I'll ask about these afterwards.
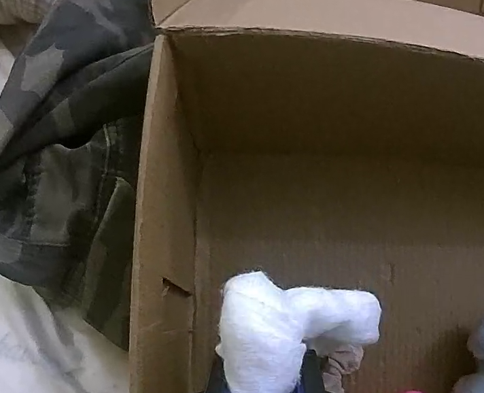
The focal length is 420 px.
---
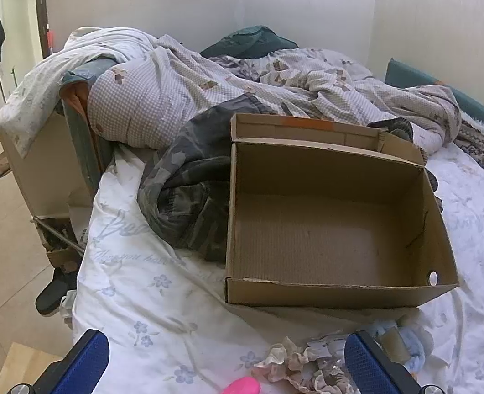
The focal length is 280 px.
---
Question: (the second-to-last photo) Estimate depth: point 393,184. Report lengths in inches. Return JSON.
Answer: {"result_in": 9.0}

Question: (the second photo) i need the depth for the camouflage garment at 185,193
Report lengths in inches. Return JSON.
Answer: {"result_in": 16.0}

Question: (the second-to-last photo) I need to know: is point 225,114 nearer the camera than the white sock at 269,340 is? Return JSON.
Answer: {"result": false}

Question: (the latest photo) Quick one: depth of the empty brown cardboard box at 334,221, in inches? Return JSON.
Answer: {"result_in": 16.1}

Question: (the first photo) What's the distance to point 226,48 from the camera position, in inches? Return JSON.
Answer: {"result_in": 5.6}

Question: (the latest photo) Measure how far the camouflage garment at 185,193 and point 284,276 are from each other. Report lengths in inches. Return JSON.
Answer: {"result_in": 7.2}

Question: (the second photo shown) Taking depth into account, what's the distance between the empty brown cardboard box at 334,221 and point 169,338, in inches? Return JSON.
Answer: {"result_in": 11.2}

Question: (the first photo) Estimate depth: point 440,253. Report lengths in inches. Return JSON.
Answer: {"result_in": 8.5}

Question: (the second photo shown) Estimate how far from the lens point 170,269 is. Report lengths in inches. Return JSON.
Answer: {"result_in": 13.8}

